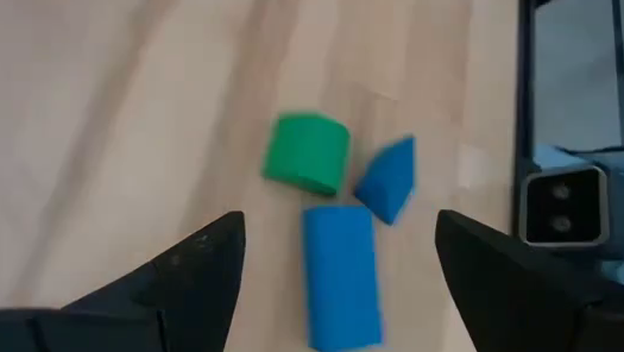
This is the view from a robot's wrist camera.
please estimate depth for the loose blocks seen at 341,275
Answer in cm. Approximately 16.3 cm
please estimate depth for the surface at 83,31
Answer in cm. Approximately 15.3 cm
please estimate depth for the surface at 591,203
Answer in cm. Approximately 19.9 cm
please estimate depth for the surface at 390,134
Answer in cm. Approximately 21.0 cm
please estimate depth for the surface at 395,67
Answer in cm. Approximately 22.2 cm
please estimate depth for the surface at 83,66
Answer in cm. Approximately 15.0 cm
